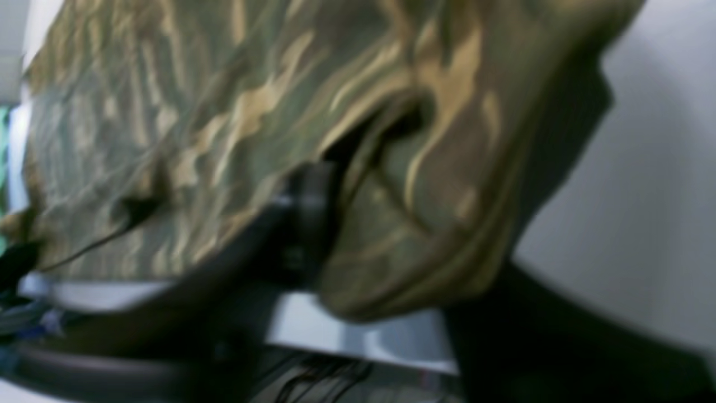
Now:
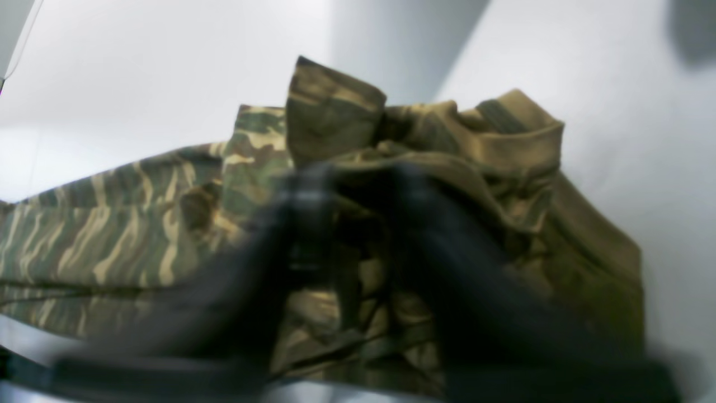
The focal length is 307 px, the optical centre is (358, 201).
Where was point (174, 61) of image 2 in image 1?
out of view
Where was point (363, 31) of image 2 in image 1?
out of view
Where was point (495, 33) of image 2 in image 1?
out of view
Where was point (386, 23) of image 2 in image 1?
out of view
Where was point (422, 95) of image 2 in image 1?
out of view
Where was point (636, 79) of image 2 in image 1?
out of view
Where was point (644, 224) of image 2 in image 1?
out of view
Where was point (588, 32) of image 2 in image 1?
out of view
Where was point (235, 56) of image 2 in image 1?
out of view
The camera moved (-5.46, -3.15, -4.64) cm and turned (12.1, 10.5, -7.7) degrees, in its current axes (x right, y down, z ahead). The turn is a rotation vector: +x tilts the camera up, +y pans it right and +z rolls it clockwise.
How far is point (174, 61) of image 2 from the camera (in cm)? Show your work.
Same point in image 1: out of view, so can't triangulate
Estimated depth ≈ 31.9 cm
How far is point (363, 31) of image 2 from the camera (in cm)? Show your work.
Same point in image 1: out of view, so can't triangulate
Estimated depth ≈ 24.2 cm
